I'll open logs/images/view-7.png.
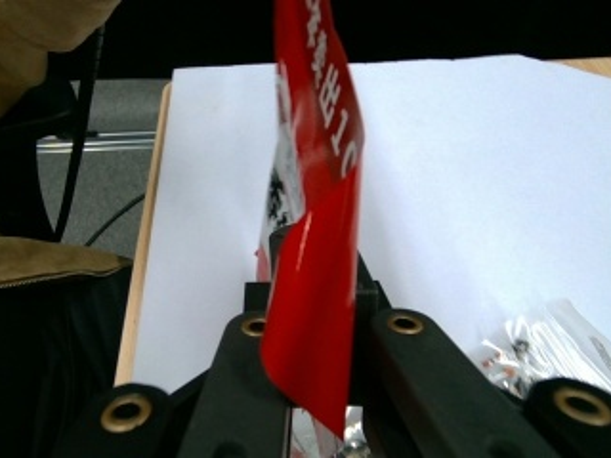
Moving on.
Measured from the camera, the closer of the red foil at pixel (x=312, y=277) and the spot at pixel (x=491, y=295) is the red foil at pixel (x=312, y=277).
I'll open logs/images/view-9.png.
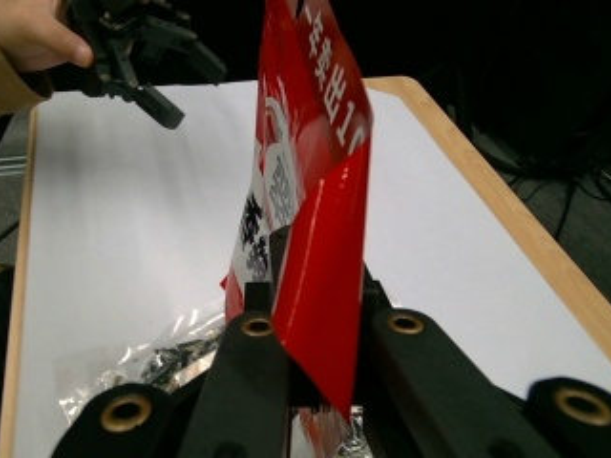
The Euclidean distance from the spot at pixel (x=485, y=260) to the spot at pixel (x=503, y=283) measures 3.0 cm.
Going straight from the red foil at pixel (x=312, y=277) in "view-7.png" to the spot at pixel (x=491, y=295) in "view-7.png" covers 28.4 cm.
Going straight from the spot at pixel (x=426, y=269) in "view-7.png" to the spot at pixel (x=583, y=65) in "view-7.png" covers 37.9 cm.
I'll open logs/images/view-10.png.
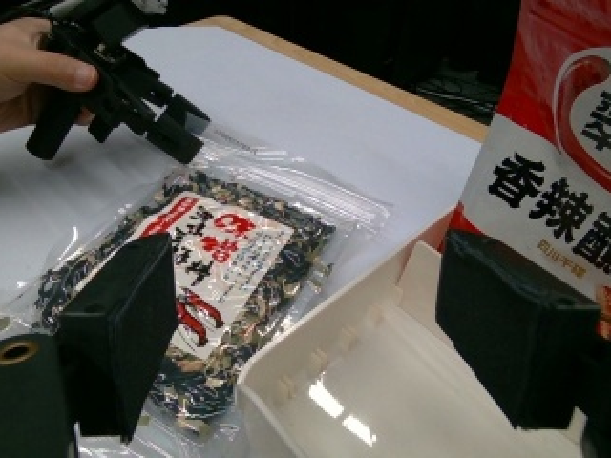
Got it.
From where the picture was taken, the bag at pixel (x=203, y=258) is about 27.9 cm away.
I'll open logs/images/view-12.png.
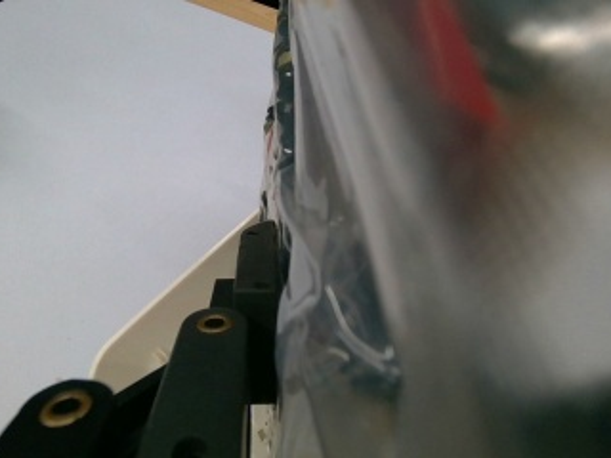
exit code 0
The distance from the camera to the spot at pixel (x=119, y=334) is 20.7 cm.
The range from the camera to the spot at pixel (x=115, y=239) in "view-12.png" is 30.6 cm.
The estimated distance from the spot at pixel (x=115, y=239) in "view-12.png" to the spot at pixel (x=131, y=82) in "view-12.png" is 20.3 cm.
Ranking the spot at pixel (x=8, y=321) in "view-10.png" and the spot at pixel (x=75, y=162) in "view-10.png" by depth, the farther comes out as the spot at pixel (x=75, y=162) in "view-10.png".
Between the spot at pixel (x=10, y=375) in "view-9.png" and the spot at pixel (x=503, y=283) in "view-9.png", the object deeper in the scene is the spot at pixel (x=503, y=283) in "view-9.png".
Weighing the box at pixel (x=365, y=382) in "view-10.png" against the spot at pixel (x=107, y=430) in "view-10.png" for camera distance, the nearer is the spot at pixel (x=107, y=430) in "view-10.png".
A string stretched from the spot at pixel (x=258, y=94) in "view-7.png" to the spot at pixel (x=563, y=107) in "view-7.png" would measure 31.4 cm.
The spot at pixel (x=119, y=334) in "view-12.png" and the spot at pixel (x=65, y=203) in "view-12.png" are 17.4 cm apart.
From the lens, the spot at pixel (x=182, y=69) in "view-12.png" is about 43.6 cm away.
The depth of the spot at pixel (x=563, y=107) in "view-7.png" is 44.5 cm.
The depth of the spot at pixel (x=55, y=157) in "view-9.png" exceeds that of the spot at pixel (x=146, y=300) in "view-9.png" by 9.0 cm.
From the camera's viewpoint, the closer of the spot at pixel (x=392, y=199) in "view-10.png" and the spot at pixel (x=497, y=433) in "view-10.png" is the spot at pixel (x=497, y=433) in "view-10.png".
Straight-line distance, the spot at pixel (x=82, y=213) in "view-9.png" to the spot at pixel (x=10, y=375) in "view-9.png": 16.9 cm.
